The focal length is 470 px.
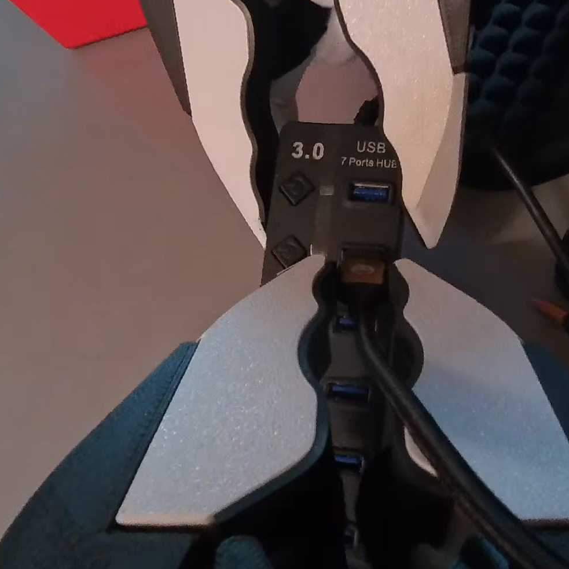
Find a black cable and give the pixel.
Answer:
[446,455]

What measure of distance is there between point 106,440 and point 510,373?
7.0 centimetres

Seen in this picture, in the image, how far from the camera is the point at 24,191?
36.8 cm

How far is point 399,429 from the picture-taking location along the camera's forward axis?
0.135 metres

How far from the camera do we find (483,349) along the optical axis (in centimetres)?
8.7

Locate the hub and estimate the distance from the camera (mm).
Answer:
(332, 190), 158 mm

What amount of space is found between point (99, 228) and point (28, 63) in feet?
0.759

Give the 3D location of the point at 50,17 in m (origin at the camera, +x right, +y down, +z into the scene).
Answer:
(-0.170, -0.201, 0.401)

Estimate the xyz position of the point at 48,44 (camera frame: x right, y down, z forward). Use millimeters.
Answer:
(-194, -206, 456)

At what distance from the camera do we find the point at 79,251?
0.314 metres

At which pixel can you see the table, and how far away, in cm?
(19, 286), 32.3 cm

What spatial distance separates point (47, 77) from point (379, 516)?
1.427ft

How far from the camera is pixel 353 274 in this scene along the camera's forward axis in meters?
0.136

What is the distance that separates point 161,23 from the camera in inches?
6.37

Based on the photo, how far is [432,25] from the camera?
0.123 metres

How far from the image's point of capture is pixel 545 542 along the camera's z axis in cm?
5.5
